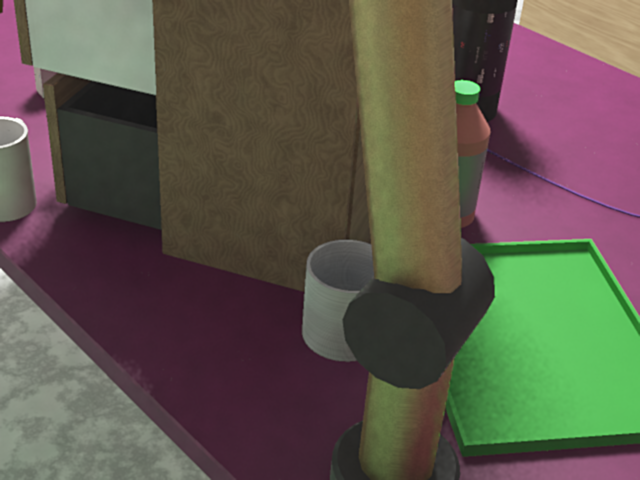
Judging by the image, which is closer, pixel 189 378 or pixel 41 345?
pixel 189 378

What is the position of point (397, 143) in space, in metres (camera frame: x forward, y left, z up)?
(0.595, -0.047, 0.058)

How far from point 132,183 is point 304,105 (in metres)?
0.242

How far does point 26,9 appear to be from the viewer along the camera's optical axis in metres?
0.952

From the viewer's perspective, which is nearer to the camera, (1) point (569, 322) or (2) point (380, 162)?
(2) point (380, 162)

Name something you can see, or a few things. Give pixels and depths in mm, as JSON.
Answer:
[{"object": "mug", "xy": [15, 171], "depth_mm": 1041}]

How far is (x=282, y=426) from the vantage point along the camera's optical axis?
2.797ft

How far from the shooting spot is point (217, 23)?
2.835 feet

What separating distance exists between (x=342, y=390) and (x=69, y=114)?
0.398m

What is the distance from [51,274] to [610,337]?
0.561m

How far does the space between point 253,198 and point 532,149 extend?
1.504ft

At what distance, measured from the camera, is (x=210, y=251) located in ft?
3.330

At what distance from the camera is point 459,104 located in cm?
103.9

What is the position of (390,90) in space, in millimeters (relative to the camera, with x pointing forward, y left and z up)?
(579, -41, 88)

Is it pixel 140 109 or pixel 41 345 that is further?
pixel 41 345

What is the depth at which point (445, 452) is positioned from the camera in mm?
793

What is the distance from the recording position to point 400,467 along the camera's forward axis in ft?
2.445

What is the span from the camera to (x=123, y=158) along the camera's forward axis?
101.4 cm
